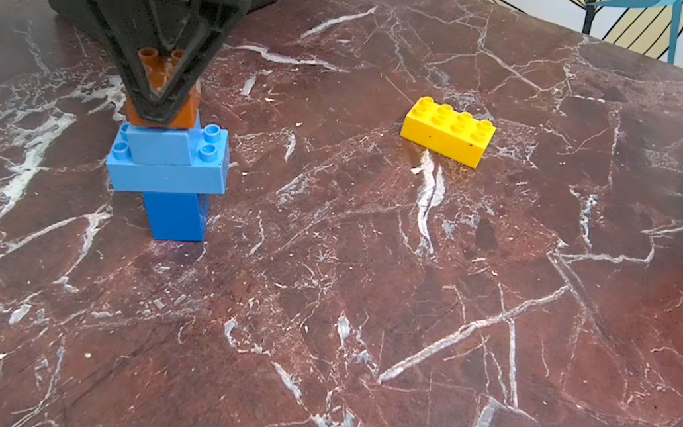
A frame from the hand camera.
Distance of the orange brick at pixel (x=189, y=112) from the lens? Answer in a sentence. Relative to the camera, the orange brick at pixel (x=189, y=112) sits at a depth of 0.212 meters.
I want the one farther from the camera, pixel (x=136, y=376) or pixel (x=347, y=241). Answer in a sentence. Of pixel (x=136, y=376) and pixel (x=347, y=241), the one sitting further away is pixel (x=347, y=241).
Would you say pixel (x=383, y=324) or pixel (x=265, y=145) is farther from the camera? Answer in a sentence. Given pixel (x=383, y=324) and pixel (x=265, y=145), the farther one from the lens is pixel (x=265, y=145).
